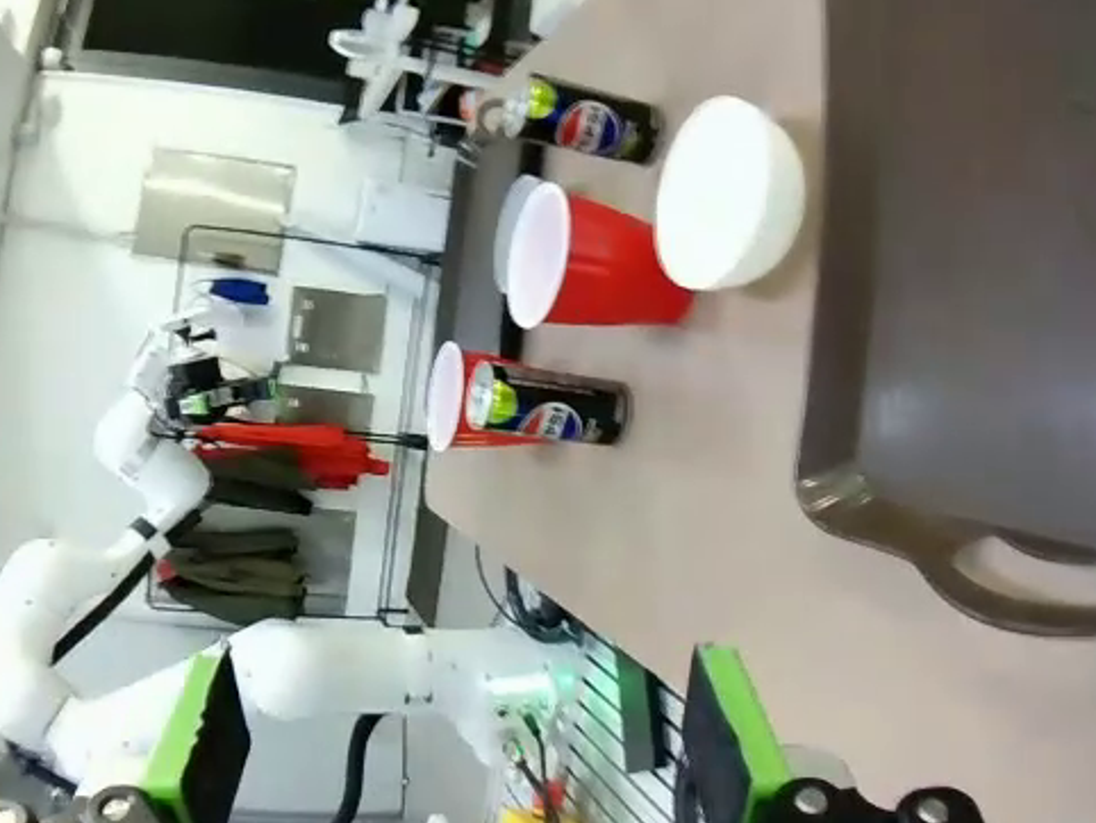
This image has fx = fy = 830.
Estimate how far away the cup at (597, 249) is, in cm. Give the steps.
Physical size ≈ 7.9 cm
Opposite edges: (596, 204), (600, 324)
Size in pixels = √((600 − 596)² + (324 − 204)²) = 120 px
Distance from the camera = focal length × physical size ÷ size in pixels = 830 × 7.9 ÷ 120 = 54.6 cm
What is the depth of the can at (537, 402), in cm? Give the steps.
Physical size ≈ 12.0 cm
Opposite edges: (470, 393), (625, 415)
Size in pixels = √((625 − 470)² + (415 − 393)²) = 157 px
Distance from the camera = focal length × physical size ÷ size in pixels = 830 × 12.0 ÷ 157 = 63.4 cm
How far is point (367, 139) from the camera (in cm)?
410.2
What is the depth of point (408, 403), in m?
4.355
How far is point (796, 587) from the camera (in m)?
0.408
